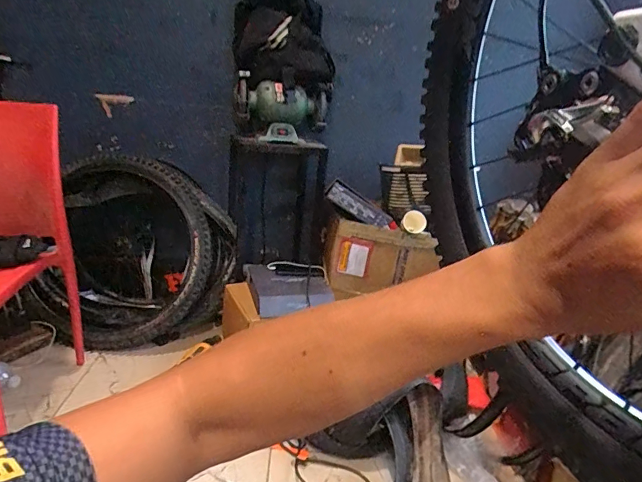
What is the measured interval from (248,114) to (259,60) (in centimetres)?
17.3

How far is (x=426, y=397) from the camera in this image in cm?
125.5

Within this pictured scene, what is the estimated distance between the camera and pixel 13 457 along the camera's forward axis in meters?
0.21

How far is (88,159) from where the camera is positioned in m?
1.51

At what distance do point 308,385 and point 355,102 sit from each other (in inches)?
60.21

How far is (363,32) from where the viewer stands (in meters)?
1.53

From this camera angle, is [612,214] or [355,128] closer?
[612,214]

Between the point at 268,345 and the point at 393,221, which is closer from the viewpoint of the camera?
the point at 268,345

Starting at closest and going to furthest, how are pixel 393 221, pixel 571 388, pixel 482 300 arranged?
1. pixel 482 300
2. pixel 571 388
3. pixel 393 221

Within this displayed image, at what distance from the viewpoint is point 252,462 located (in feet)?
3.63

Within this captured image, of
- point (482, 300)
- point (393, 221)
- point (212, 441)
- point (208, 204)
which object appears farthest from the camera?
point (208, 204)

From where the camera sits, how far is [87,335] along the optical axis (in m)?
1.49

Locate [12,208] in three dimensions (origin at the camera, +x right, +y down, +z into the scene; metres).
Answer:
(-0.926, -0.097, 1.313)

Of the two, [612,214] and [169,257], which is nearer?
[612,214]

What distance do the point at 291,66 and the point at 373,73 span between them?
14.23 inches

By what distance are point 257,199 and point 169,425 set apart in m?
1.50

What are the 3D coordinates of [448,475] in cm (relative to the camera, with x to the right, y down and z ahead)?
(33.2, 61.3, 114.4)

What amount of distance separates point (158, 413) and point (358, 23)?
151.1cm

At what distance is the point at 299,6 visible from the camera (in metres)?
1.35

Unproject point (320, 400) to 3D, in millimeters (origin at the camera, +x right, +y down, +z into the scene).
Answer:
(0, 101, 277)

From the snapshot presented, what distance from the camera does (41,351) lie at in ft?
4.73

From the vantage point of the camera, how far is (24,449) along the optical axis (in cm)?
22.0

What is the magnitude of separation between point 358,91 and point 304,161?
343mm
